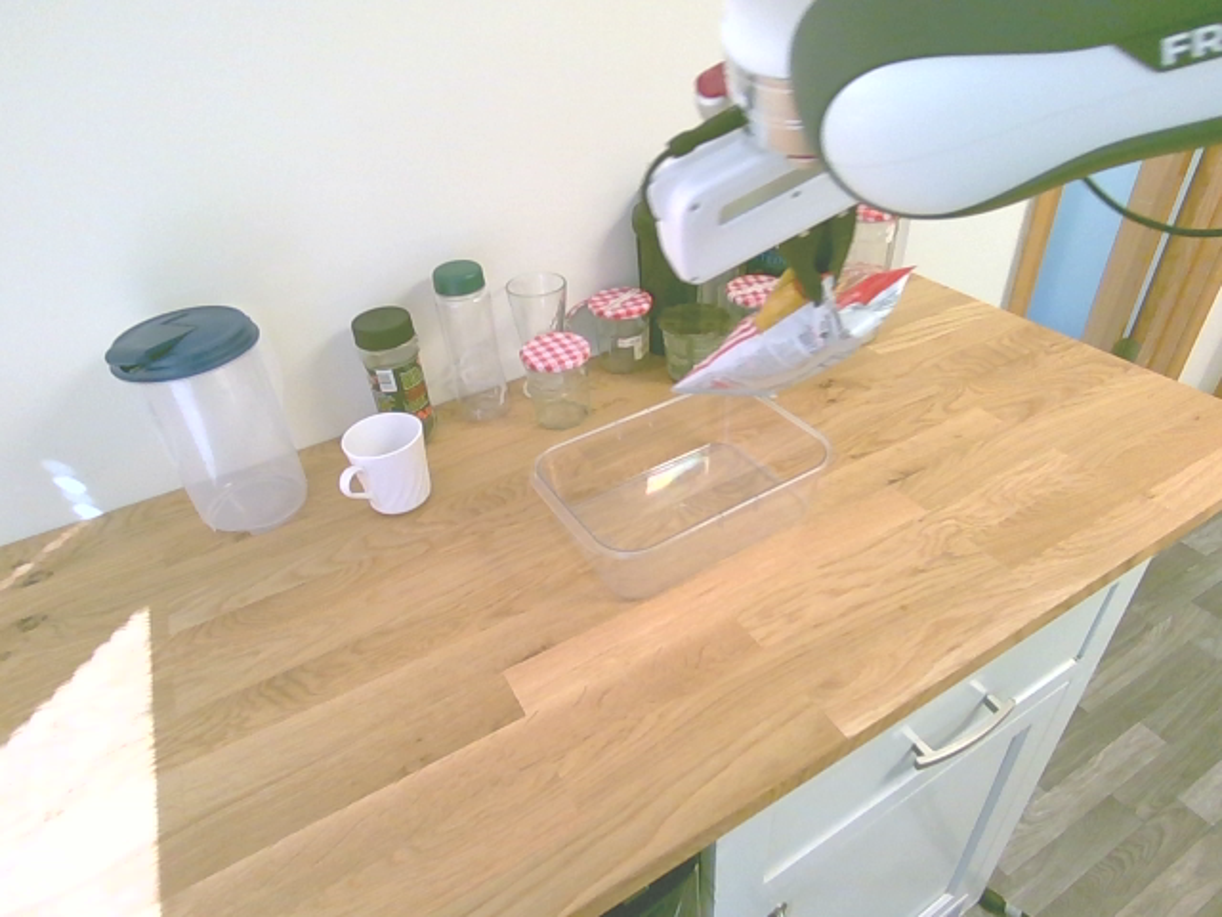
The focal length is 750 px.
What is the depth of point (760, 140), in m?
0.399
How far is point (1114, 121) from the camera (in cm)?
22.8
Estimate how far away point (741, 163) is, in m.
0.412
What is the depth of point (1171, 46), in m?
0.205
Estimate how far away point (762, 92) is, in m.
0.370
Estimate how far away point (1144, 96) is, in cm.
21.9
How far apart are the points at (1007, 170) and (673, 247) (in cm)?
21.8
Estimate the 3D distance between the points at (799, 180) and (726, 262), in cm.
6.3
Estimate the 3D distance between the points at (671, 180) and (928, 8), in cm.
20.4
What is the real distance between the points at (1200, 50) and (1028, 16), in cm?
4.4
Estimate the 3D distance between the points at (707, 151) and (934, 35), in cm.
19.5
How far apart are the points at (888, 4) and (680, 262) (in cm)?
22.7
